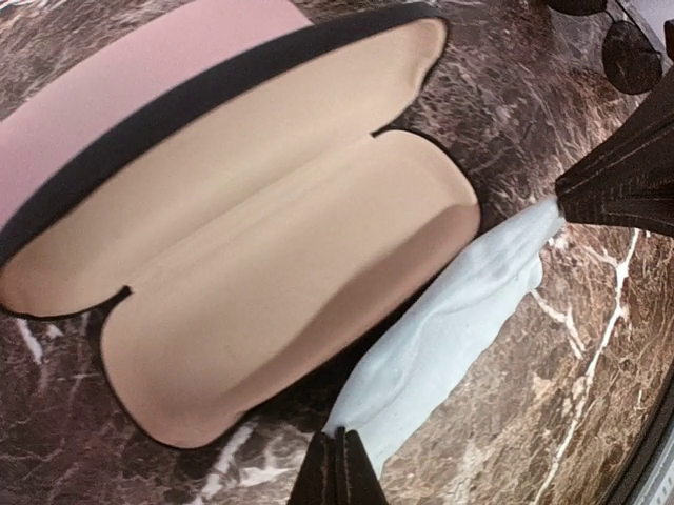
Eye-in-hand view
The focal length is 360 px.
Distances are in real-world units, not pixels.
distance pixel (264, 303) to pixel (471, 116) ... 5.6 inches
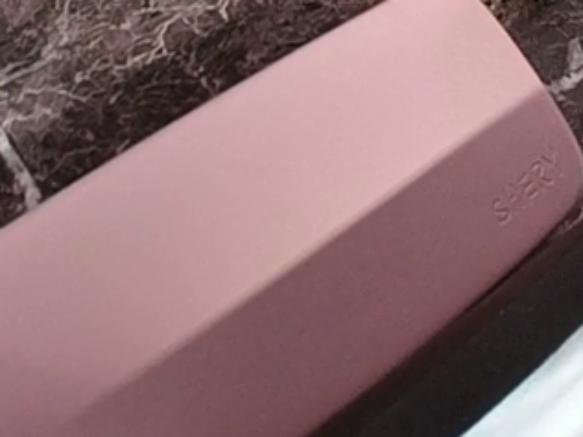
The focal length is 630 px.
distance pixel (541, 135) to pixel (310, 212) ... 2.5 inches
